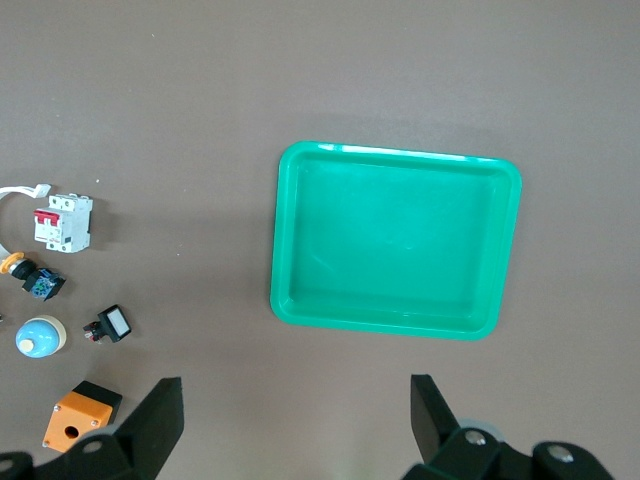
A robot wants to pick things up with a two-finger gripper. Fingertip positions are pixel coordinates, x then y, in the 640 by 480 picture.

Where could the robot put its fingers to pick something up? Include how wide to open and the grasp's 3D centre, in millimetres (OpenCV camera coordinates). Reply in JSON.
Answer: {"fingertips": [[103, 297], [129, 345]], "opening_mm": 84, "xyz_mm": [-320, 125, 598]}

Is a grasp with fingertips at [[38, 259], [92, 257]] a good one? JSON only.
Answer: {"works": false, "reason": "misses"}

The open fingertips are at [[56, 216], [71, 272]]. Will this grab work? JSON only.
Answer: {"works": false, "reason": "finger_hits_object"}

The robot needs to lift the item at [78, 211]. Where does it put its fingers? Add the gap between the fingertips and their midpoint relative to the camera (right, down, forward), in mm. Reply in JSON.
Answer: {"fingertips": [[62, 255], [64, 193]], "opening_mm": 89, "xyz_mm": [-364, -24, 539]}

